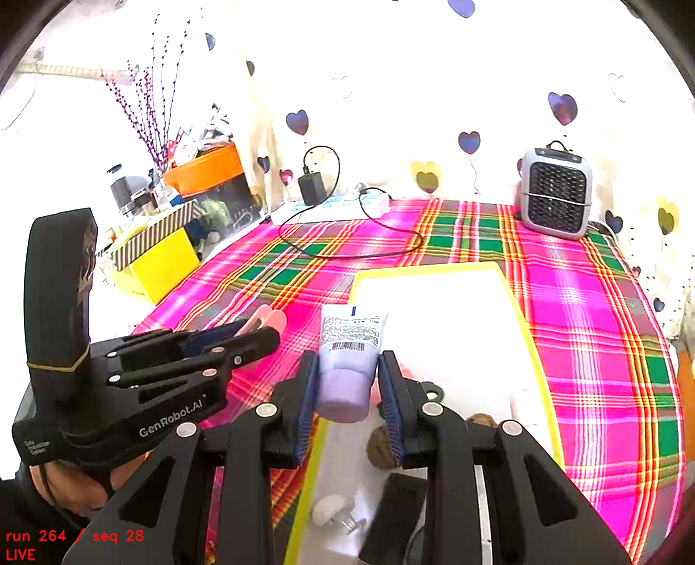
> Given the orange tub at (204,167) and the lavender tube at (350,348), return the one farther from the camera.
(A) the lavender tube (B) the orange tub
B
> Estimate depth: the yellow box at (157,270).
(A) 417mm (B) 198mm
A
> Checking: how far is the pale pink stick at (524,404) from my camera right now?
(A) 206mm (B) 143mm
B
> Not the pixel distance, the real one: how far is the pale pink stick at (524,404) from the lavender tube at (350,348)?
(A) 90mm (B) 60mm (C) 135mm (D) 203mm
C
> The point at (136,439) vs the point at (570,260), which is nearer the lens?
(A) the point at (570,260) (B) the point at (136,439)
B
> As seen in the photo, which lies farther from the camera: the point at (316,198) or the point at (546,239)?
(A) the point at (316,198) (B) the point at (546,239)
A
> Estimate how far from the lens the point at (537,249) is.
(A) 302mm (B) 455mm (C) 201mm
A
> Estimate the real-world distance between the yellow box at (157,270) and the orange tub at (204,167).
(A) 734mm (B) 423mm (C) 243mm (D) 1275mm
C
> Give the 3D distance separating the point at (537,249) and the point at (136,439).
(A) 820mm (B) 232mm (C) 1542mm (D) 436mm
D
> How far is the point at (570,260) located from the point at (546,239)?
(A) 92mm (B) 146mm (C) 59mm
C
